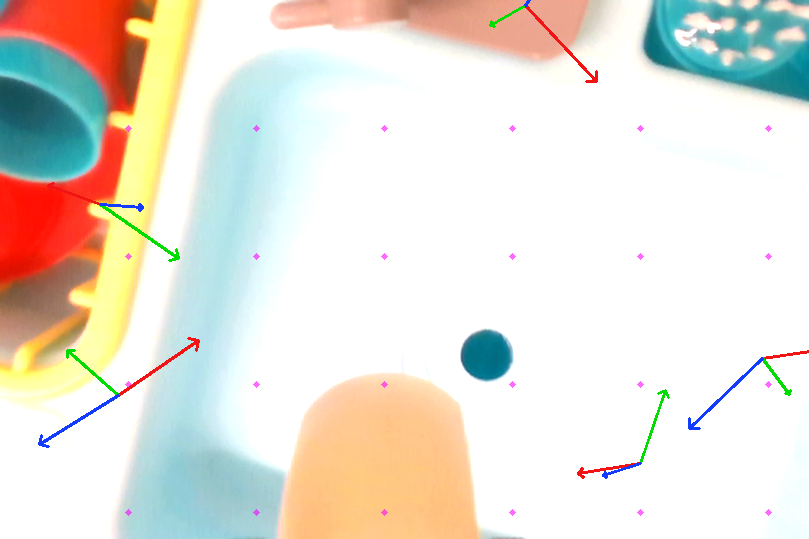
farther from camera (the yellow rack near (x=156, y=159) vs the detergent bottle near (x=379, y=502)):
The yellow rack
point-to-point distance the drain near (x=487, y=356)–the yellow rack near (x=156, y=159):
0.135m
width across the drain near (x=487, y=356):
0.017m
